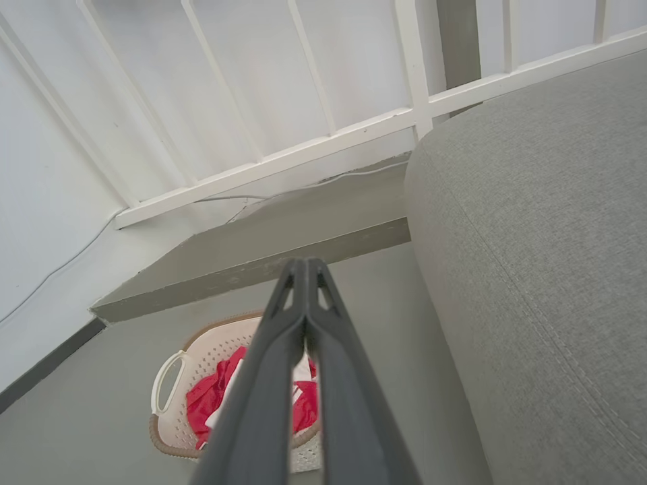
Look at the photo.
Give me the range from the camera to pixel (513, 104). Roughly is fine. -> Approx. 0.41 m.
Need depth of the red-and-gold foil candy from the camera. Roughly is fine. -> I can't answer that: there isn't a red-and-gold foil candy in the photo.
Give a pixel on the basket, and its distance along the optical axis in m. -> (207, 343), 0.57 m
Compute the depth of pixel (414, 289) in camera coordinates. Roughly is fine. -> Approx. 0.66 m.
